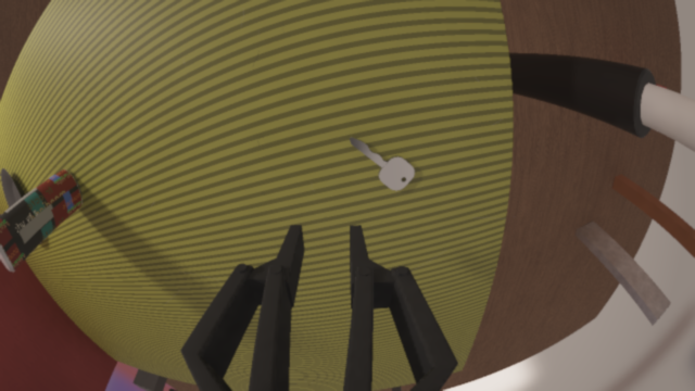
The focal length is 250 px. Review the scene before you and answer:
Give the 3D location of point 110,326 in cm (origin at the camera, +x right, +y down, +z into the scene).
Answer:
(-54.7, 30.1, 32.4)

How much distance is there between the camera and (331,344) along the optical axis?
293 millimetres

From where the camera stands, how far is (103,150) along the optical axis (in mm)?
153

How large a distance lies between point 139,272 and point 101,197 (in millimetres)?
109

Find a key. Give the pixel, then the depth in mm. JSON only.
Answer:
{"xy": [388, 167], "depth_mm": 173}

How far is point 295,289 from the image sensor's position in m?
0.10

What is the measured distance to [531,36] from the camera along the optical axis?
815mm

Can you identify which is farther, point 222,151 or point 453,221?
point 453,221

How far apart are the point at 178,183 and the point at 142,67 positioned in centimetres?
10.1

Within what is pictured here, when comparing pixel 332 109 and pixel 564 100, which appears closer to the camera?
pixel 332 109

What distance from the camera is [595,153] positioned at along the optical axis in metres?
1.12

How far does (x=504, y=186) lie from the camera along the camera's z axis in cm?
18.8

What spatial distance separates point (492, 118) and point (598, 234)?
7.516 feet

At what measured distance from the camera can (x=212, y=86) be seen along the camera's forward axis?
0.14 metres

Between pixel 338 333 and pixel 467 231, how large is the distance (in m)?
0.20

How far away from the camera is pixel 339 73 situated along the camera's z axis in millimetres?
145

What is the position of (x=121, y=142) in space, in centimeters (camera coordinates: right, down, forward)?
(-20.2, -4.7, 15.3)

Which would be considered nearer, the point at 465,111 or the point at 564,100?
the point at 465,111
